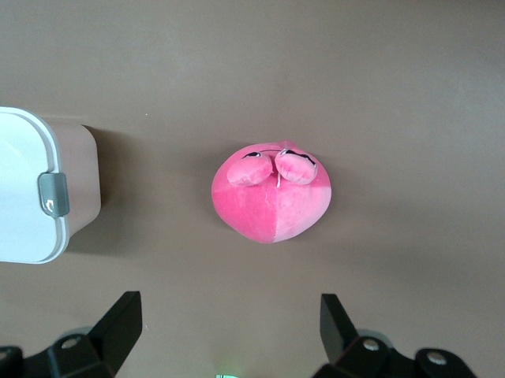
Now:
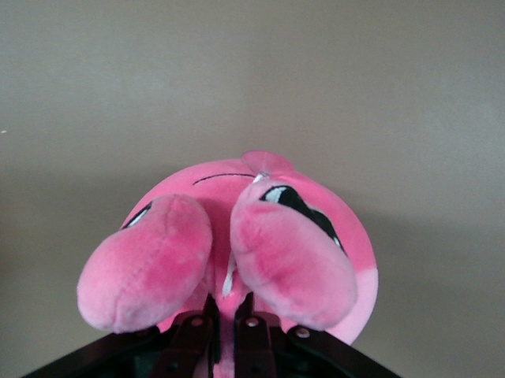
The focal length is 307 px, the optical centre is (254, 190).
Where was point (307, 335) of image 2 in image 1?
on the gripper
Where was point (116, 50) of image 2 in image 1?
[206, 74]
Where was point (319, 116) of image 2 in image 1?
[309, 111]
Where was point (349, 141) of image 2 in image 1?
[324, 124]
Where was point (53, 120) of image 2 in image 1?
[172, 110]
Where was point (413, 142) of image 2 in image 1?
[357, 126]
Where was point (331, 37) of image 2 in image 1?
[317, 70]
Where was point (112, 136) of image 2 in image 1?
[202, 119]
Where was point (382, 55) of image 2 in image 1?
[343, 80]
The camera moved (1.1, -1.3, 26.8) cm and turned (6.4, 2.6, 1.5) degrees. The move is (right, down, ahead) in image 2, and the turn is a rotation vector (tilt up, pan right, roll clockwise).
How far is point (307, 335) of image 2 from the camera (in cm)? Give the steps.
Same point in image 1: it moves with the camera, so can't triangulate
Estimated depth ~ 10.8 cm
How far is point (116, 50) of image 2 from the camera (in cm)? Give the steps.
Same point in image 1: (206, 74)
Lens distortion: small
With the camera's turn undone = (206, 74) rotated by (-6.4, -2.6, -1.5) degrees = (191, 112)
Disparity in x = 191 - 116 = 75 px
Pixels from centre = 191 - 254 = -63 px
Depth = (focal length * move right - pixels from centre * move ahead) / disparity = (307 * 1.1 - (-63) * 26.8) / 75 = (337.7 - (-1688.4)) / 75 = 2026.1 / 75 = 27.0 cm
